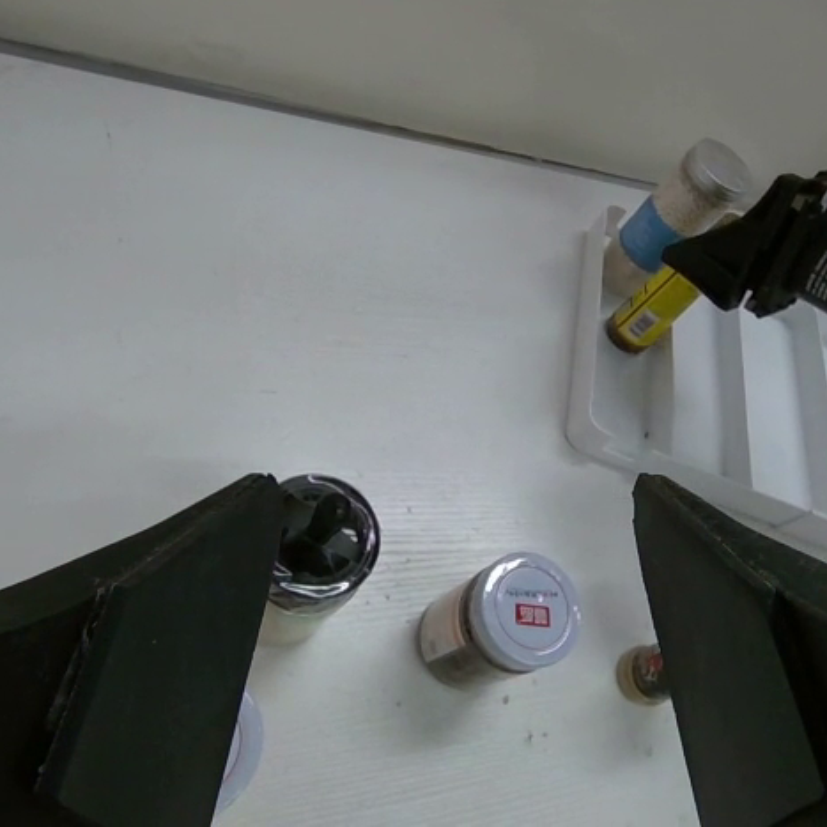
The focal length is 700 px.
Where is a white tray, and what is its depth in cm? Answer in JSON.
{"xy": [762, 418], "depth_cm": 66.4}
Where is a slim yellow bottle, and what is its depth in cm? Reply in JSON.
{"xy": [650, 310], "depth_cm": 57.6}
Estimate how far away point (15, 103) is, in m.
0.481
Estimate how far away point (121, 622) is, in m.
0.080
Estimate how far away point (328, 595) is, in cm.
31.1
